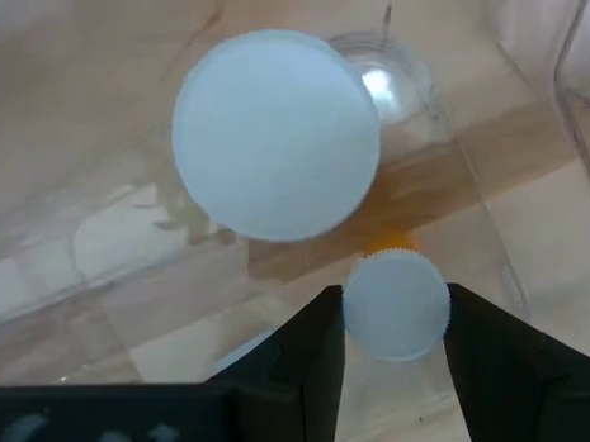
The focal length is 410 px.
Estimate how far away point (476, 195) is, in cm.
16.0
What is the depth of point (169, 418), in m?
0.036
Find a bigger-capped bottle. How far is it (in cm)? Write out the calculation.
Pixel: (277, 134)
Edge pixels: (276, 31), (276, 241)
Size in the image = 241 - 31 = 210 px
Real size ≈ 4.4 cm
Depth = focal length · real size / size in the image = 410 · 4.4 / 210 = 8.6 cm
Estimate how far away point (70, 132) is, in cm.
16.0
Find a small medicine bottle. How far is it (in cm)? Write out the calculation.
Pixel: (396, 305)
Edge pixels: (361, 258), (429, 349)
Size in the image = √((429 - 361)² + (349 - 258)²) = 114 px
Real size ≈ 2.8 cm
Depth = focal length · real size / size in the image = 410 · 2.8 / 114 = 10.1 cm
